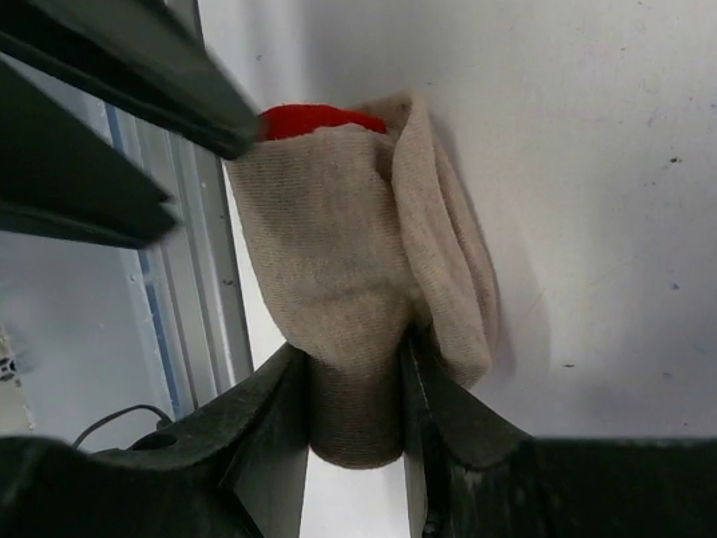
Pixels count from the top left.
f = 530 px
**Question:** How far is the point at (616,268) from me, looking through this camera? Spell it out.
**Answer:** eleven centimetres

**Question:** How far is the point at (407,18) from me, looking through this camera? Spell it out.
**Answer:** thirteen centimetres

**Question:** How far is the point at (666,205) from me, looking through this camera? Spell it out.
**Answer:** ten centimetres

